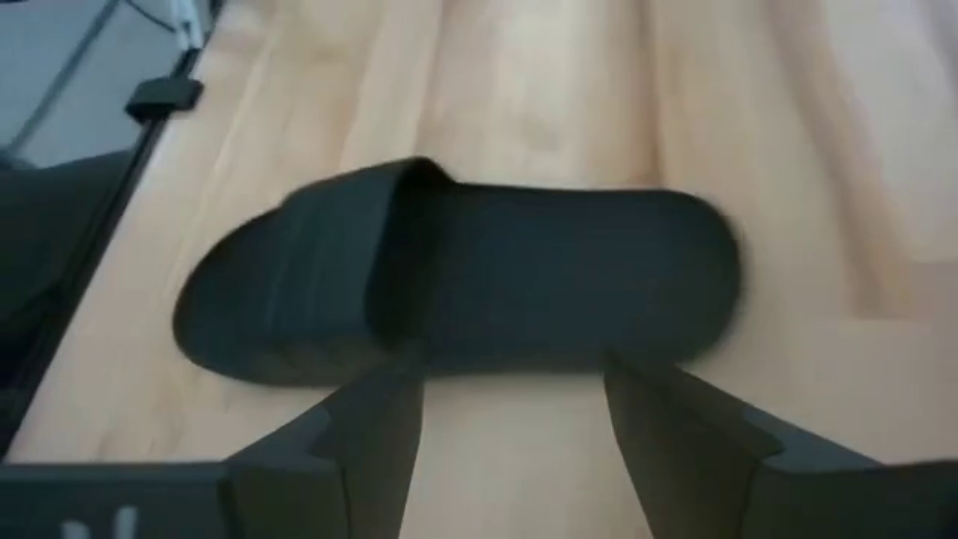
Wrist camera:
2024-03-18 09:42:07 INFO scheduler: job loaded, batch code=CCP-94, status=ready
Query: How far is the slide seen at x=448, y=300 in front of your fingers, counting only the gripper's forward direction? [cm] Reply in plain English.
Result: That'd be 9.1 cm.
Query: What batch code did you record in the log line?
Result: The batch code in the log line is CCP-94.
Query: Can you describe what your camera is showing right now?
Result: A dark slip-on sandal is lying on a light wooden surface, with two dark gripper fingers reaching in from the bottom of the view.
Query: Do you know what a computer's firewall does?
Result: A firewall monitors network traffic and blocks connections that its rules don't allow.
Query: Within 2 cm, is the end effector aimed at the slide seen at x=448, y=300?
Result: no
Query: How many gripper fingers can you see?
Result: Two gripper fingers
